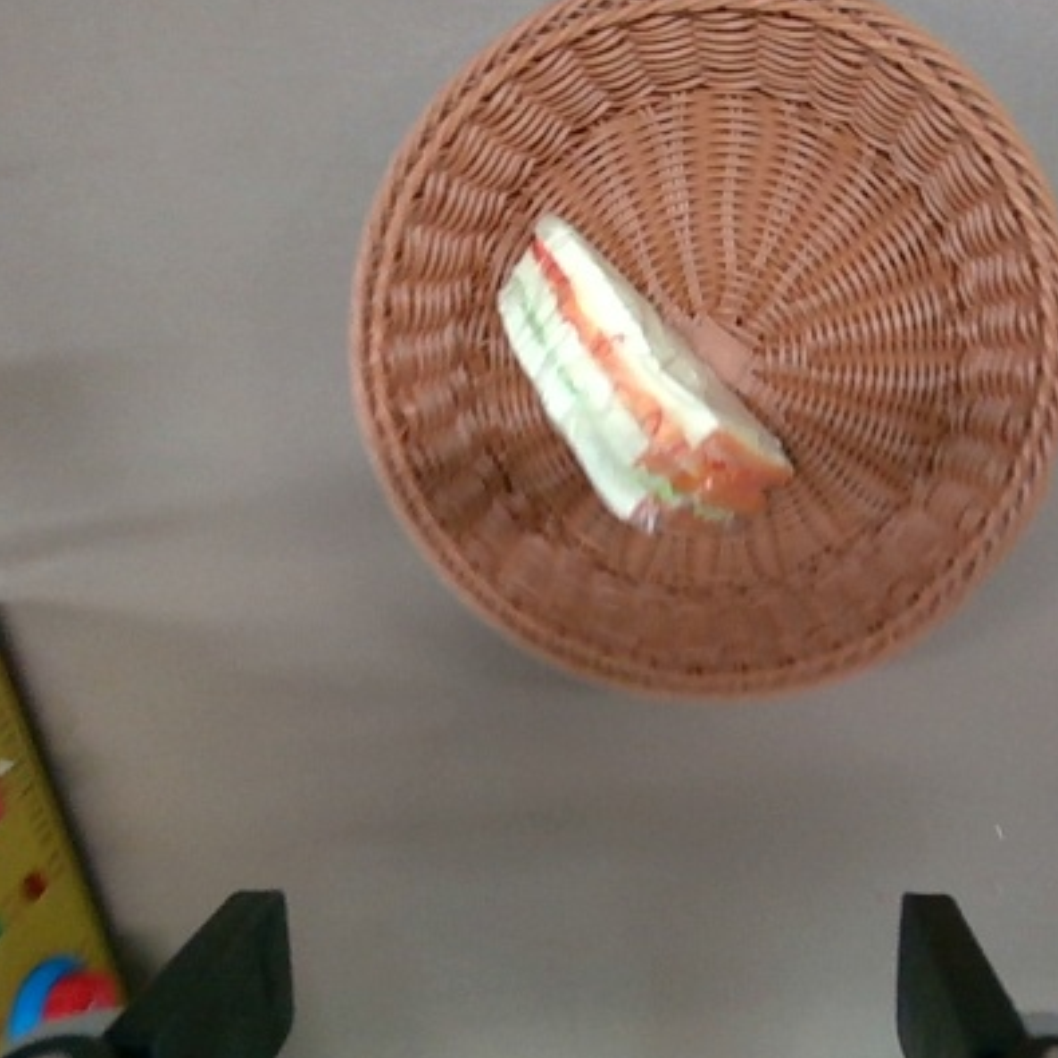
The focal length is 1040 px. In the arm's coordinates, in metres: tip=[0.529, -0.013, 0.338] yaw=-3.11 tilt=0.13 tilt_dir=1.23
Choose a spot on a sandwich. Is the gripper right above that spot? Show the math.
Sandwich: pixel (633, 381)
Spot straight below the gripper: (683, 481)
Offset right in the picture ≈ -0.013 m
Offset up in the picture ≈ 0.058 m
Picture right, in the arm's axes = (cos(yaw), sin(yaw)) = (cos(-3.11), sin(-3.11)) = (-1.000, -0.032)
Picture up, in the arm's axes = (-sin(yaw), cos(yaw)) = (0.032, -1.000)
Move = offset right × picture right + offset up × picture up = -0.013 × (-1.000, -0.032) + 0.058 × (0.032, -1.000) = (0.015, -0.058) m
Target = tip + move = (0.529, -0.013) + (0.015, -0.058) = (0.544, -0.071) m
Length of the move = √(0.015² + (-0.058)²) = 0.060 m
Lined up (within 0.02 m)? 0.060 ≥ 0.02, so no
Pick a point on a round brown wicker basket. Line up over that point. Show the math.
Round brown wicker basket: pixel (887, 186)
Spot straight below the gripper: (683, 481)
Offset right in the picture ≈ 0.088 m
Offset up in the picture ≈ 0.130 m
Picture right, in the arm's axes = (cos(yaw), sin(yaw)) = (cos(-3.11), sin(-3.11)) = (-1.000, -0.032)
Picture up, in the arm's axes = (-sin(yaw), cos(yaw)) = (0.032, -1.000)
Move = offset right × picture right + offset up × picture up = 0.088 × (-1.000, -0.032) + 0.130 × (0.032, -1.000) = (-0.084, -0.133) m
Target = tip + move = (0.529, -0.013) + (-0.084, -0.133) = (0.445, -0.146) m
Length of the move = √((-0.084)² + (-0.133)²) = 0.157 m
Already lined up (within 0.02 m)? 0.157 ≥ 0.02, so no
